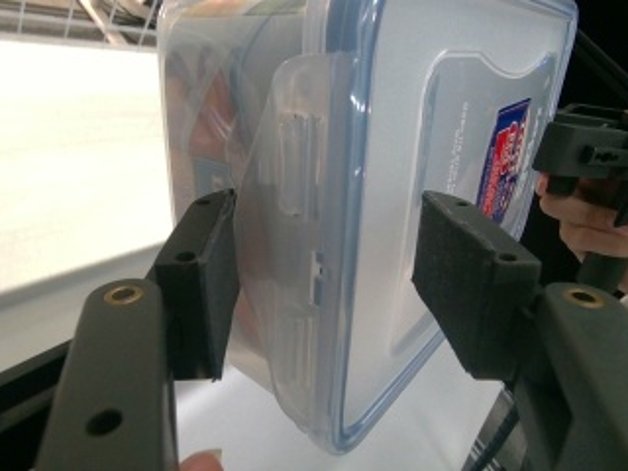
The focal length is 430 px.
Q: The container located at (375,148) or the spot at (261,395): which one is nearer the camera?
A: the container located at (375,148)
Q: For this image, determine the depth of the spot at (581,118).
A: 24.8 cm
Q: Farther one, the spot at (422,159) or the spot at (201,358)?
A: the spot at (422,159)
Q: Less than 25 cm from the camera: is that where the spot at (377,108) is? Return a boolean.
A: true
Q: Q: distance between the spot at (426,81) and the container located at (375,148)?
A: 3.7 cm
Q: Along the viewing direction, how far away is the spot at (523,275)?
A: 8.2 cm
